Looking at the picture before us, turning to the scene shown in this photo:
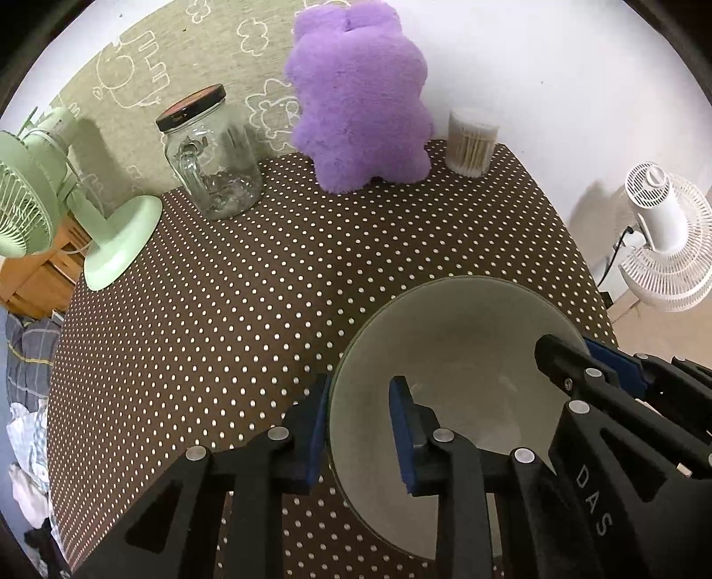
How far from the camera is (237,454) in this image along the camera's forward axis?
6.9 centimetres

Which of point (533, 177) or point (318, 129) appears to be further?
point (533, 177)

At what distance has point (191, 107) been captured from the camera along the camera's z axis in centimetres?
14.8

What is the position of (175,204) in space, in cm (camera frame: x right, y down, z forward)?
(-25.9, -14.9, 30.3)

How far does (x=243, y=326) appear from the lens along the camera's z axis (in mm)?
204

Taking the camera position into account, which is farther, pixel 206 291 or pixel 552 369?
pixel 206 291

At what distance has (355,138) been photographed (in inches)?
8.23

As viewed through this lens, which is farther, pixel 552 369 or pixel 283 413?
pixel 283 413

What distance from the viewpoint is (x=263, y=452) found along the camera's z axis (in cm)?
6.6

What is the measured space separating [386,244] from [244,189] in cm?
15.6

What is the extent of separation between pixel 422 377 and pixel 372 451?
0.05m

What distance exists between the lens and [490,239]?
0.734 ft

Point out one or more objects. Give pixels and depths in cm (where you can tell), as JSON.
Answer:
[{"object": "glass jar", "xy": [209, 156]}, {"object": "brown polka-dot tablecloth", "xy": [249, 285], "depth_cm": 22.1}, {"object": "green desk fan", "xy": [40, 196]}, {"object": "purple plush toy", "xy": [361, 103], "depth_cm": 18.7}]

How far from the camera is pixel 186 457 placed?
0.06 m

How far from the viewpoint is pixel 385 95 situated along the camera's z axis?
0.18 m

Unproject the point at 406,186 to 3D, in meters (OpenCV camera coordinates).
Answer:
(0.051, -0.130, 0.264)

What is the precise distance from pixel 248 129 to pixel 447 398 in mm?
375

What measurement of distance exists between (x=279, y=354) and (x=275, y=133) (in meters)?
0.29
